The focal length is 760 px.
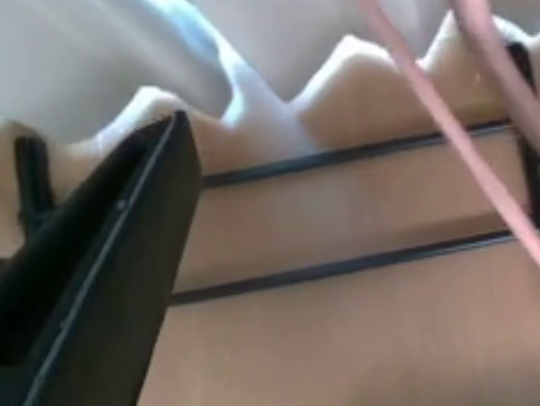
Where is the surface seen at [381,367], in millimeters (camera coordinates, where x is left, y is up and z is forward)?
(-163, -239, 1101)

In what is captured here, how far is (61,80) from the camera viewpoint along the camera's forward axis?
1.035 meters

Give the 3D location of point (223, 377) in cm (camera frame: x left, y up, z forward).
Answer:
(6.1, -25.2, 114.9)

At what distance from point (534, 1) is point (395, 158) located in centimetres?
32.3

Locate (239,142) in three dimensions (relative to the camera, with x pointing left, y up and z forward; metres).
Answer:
(0.041, 0.092, 1.187)

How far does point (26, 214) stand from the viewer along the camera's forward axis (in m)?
1.218

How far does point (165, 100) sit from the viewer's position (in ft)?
3.952

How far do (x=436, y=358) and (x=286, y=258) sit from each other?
10.44 inches

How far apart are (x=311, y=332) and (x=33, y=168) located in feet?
1.595

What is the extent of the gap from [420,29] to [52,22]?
17.40 inches

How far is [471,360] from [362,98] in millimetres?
425

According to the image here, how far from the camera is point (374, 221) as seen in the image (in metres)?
1.128

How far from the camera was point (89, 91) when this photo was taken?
1.108 m

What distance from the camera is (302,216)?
3.779 feet

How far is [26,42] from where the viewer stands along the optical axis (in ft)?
3.026

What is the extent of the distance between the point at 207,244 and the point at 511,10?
55.9 cm

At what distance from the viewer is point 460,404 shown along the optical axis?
107.0 cm

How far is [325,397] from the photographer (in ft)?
3.653
